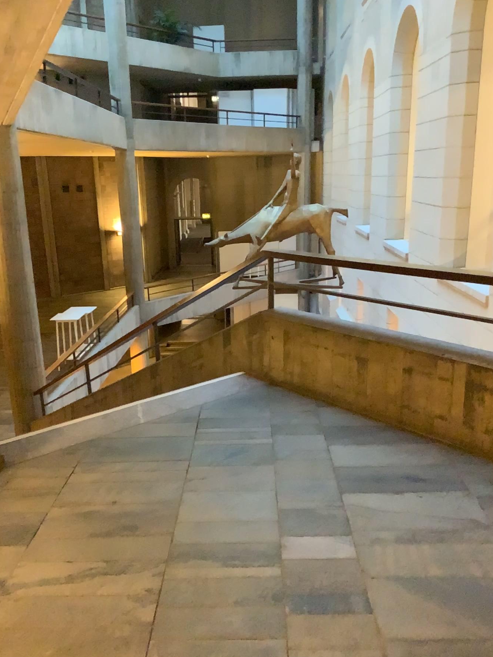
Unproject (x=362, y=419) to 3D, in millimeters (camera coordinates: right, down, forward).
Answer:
(720, 568, 3682)

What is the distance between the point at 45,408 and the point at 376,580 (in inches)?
99.8

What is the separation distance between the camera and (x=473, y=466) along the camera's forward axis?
299cm

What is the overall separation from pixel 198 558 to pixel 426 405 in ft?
5.39

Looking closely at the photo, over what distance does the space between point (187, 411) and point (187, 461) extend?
69cm

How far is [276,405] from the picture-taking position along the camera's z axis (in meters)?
3.89

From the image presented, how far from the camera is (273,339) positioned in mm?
4253

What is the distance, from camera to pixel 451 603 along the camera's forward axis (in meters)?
2.07

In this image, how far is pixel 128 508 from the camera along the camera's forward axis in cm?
271

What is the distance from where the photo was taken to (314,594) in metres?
2.13

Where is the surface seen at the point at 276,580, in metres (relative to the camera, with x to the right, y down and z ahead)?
(0.11, 0.95, 2.21)

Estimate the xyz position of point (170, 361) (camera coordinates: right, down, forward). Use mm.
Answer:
(-634, 275, 4918)

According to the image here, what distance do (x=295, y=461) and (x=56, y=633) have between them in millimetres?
1489

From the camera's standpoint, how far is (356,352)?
3722 mm

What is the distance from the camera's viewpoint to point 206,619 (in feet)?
6.64

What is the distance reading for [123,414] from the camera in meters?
3.79

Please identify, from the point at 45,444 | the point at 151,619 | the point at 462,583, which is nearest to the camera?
the point at 151,619

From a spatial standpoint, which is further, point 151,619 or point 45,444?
point 45,444

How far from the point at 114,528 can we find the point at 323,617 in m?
1.00

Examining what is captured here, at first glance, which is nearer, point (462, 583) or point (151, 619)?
point (151, 619)

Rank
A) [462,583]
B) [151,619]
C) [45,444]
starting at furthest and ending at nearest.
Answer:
1. [45,444]
2. [462,583]
3. [151,619]

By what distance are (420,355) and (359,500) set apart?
0.99 metres

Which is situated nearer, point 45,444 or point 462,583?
point 462,583
